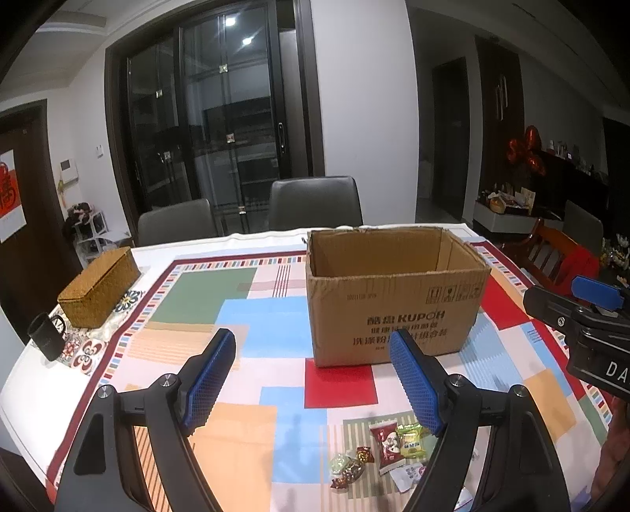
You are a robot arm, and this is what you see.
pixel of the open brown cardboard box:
column 393, row 307
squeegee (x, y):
No squeegee in this image.
